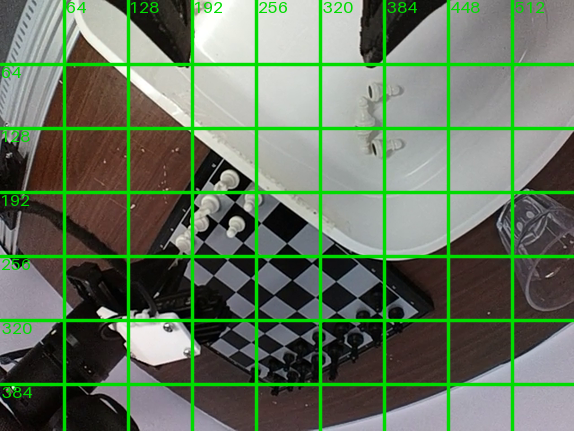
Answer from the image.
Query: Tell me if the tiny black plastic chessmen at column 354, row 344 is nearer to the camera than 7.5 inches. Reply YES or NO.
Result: NO
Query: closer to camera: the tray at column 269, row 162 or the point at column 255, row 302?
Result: The tray at column 269, row 162
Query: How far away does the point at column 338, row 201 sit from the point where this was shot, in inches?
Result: Around 8.6 inches
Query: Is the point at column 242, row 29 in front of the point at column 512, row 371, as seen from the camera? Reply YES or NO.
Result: YES
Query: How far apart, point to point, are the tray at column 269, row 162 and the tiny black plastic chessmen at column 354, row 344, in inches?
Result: Around 9.4 inches
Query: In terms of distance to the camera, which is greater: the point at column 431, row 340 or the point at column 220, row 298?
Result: The point at column 431, row 340
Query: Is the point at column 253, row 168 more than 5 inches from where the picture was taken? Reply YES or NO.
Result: YES
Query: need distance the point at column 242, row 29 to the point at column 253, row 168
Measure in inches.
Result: Around 5.0 inches
